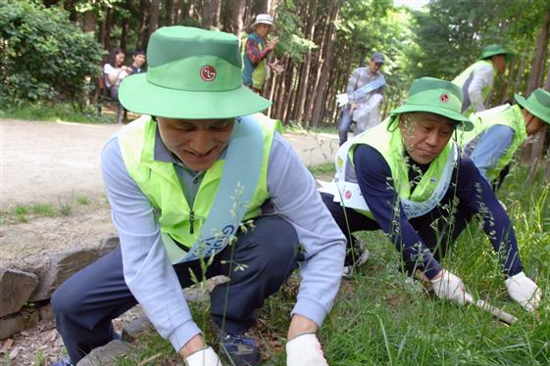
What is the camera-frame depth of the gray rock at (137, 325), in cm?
227.7
